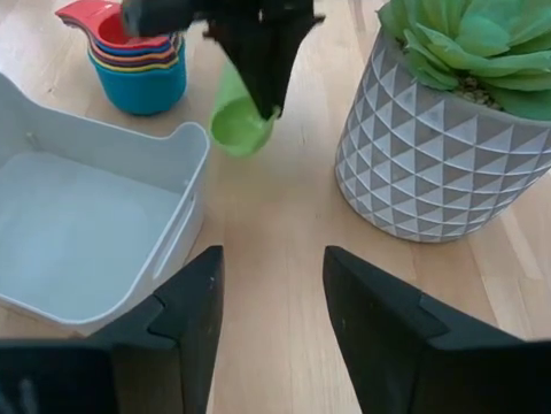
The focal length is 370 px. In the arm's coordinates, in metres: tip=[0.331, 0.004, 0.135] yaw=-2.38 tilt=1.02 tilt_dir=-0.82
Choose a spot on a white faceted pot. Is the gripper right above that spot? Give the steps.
White faceted pot: pixel (466, 155)
Going straight down, the gripper lands at: (257, 378)
Gap right in the picture: about 0.112 m
Gap up in the picture: about 0.091 m
Picture right, in the arm's axes = (cos(yaw), sin(yaw)) = (cos(-2.38), sin(-2.38)) = (-0.724, -0.690)
Picture up, in the arm's axes = (-sin(yaw), cos(yaw)) = (0.690, -0.724)
Move = gap right * picture right + gap up * picture up = 0.112 * (-0.724, -0.690) + 0.091 * (0.690, -0.724) = (-0.018, -0.143) m
New position = tip + move = (0.331, 0.004) + (-0.018, -0.143) = (0.313, -0.139) m
Length of the move = sqrt((-0.018)^2 + (-0.143)^2) = 0.144 m
Lined up (within 0.02 m)? 0.144 >= 0.02, so no
